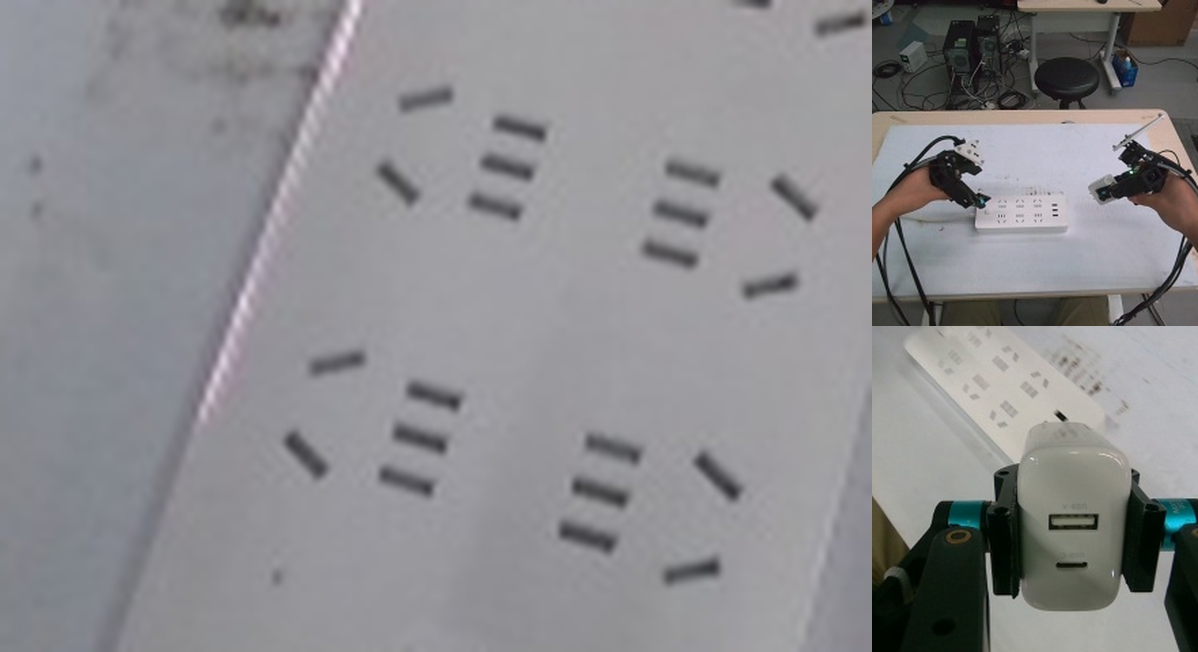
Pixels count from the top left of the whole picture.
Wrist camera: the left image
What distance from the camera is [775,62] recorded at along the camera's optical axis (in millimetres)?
218

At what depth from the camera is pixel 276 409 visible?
19.8 cm

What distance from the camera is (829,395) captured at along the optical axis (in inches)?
7.92

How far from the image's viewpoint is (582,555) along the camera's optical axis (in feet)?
0.632

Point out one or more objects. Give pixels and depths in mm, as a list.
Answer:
- power strip [562,315]: 204 mm

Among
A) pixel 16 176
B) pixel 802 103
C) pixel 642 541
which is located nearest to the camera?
pixel 642 541

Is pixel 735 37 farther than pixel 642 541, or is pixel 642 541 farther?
pixel 735 37

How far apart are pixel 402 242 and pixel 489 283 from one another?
0.013 metres

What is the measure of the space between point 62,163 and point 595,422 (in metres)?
0.102

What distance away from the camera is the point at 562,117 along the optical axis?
21.4 centimetres

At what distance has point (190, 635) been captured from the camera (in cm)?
18.7

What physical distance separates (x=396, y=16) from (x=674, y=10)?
40 mm

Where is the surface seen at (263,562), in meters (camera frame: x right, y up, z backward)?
(-0.023, -0.032, -0.191)

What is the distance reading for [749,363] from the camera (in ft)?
0.665

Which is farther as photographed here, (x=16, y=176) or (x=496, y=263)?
(x=16, y=176)

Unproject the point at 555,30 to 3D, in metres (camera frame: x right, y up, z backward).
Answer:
(0.016, 0.042, -0.219)

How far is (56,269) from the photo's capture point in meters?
0.234

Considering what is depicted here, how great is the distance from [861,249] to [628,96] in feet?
0.127
